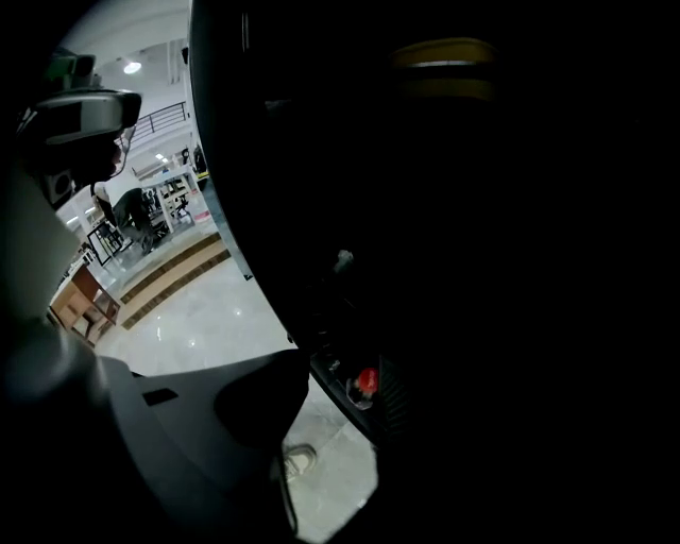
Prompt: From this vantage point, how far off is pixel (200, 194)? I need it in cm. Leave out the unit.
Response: 135.8

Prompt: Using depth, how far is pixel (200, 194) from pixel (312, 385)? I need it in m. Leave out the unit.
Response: 2.145

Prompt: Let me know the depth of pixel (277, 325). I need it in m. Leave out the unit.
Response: 0.944

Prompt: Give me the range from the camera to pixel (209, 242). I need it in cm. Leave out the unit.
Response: 157.8

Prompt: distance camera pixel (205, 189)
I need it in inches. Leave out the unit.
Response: 29.2

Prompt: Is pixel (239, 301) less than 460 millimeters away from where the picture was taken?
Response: no

